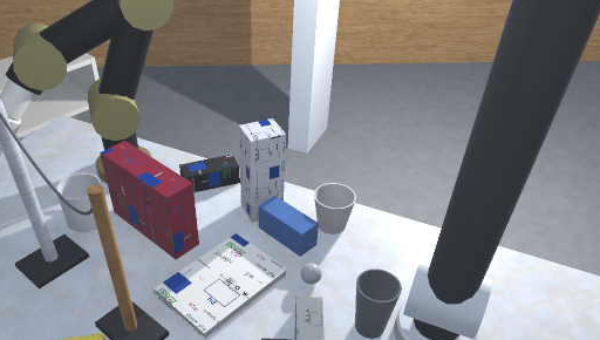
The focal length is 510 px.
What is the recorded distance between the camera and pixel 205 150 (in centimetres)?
286.0

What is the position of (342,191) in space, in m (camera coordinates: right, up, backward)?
(0.088, -0.049, -1.094)

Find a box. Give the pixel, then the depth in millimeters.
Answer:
(260, 164), 1018 millimeters

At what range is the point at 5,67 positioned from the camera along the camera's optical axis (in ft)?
5.657

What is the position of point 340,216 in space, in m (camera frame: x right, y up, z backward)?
(0.080, -0.096, -1.042)

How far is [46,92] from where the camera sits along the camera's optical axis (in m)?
1.935

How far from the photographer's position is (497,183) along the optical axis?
0.622 m

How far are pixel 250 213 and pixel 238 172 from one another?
138mm

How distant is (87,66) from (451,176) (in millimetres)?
1866

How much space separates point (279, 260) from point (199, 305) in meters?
0.197

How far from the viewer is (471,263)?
71.3 cm

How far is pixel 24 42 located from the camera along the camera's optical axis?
99.7cm

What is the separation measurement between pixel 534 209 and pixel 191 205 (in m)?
2.093

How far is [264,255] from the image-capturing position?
99.3 cm

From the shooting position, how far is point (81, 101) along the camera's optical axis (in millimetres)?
1885

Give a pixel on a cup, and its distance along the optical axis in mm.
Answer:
(333,198), 1107 mm
